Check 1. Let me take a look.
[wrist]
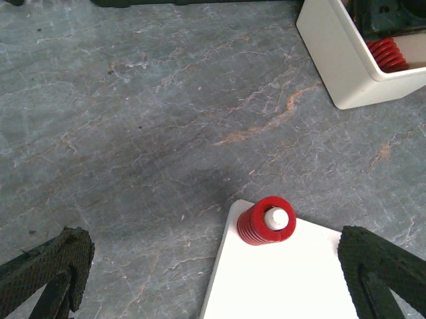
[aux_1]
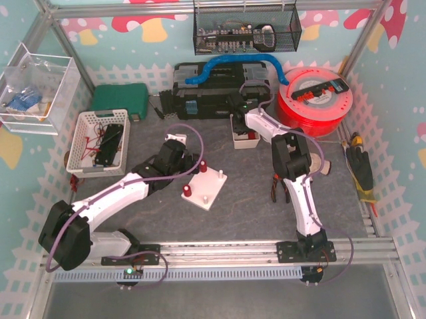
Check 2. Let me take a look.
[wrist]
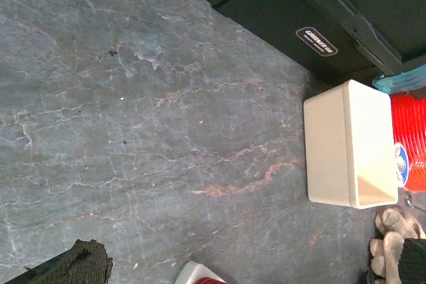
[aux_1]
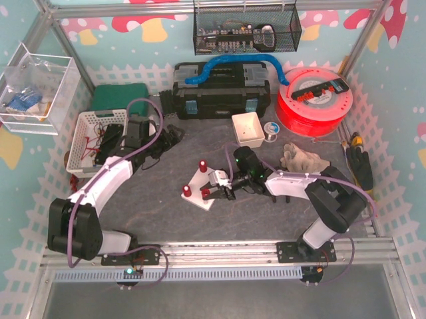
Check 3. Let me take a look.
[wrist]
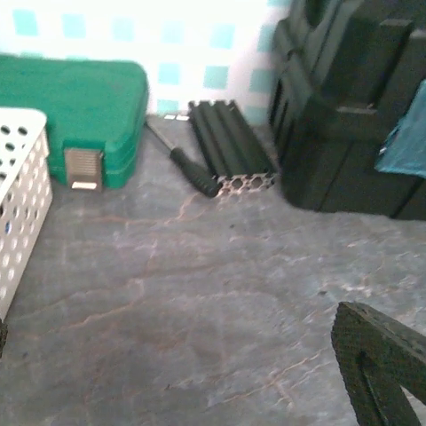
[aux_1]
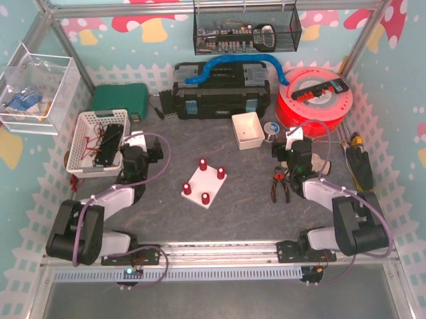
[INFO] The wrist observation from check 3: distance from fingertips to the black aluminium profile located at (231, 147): 30.5 cm.
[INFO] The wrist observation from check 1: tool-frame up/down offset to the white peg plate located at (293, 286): 10.8 cm down.
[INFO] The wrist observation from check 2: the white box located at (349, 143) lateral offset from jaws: 10.1 cm to the right.
